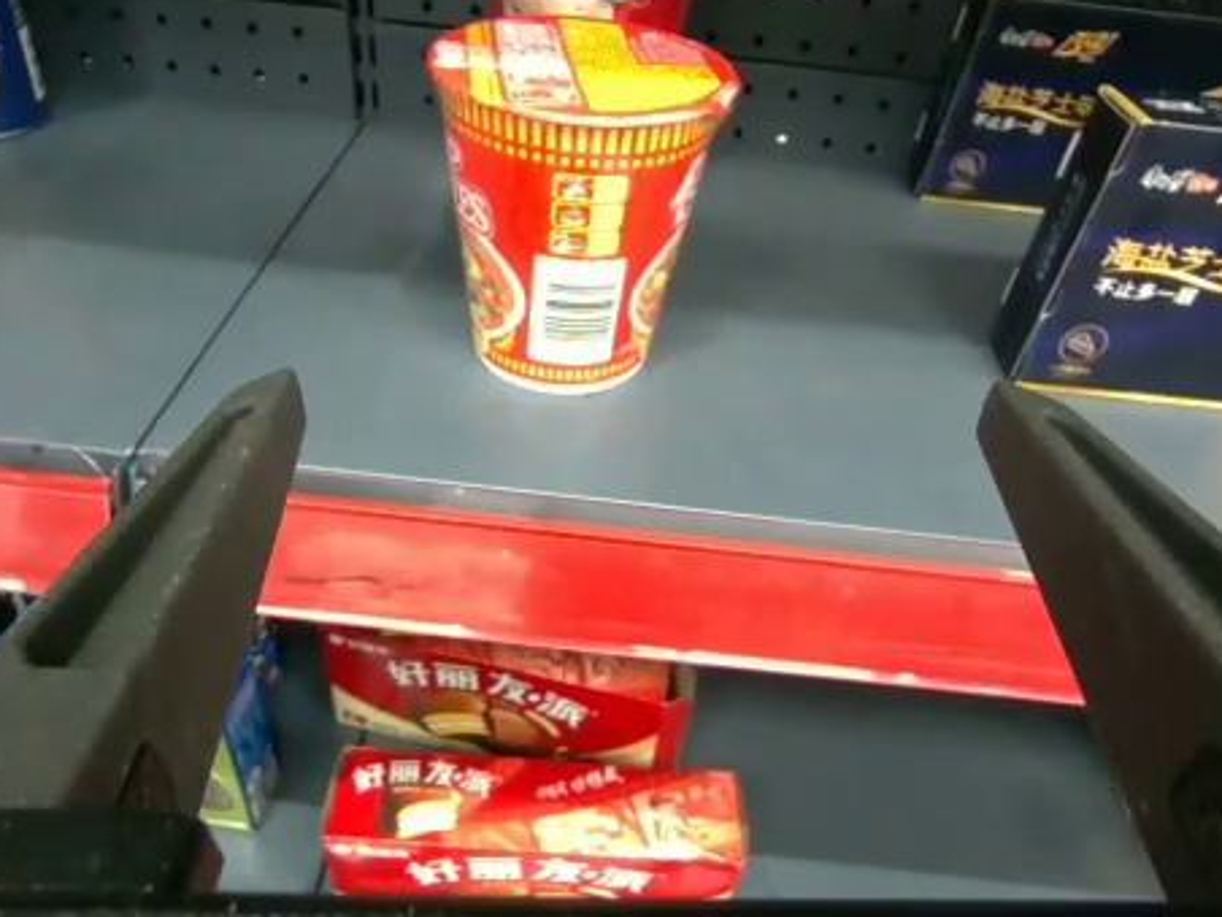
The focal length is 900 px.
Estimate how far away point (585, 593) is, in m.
0.28
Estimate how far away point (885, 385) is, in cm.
34.7
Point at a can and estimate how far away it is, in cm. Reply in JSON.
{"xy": [585, 104], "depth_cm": 25.9}
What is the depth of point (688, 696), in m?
0.60
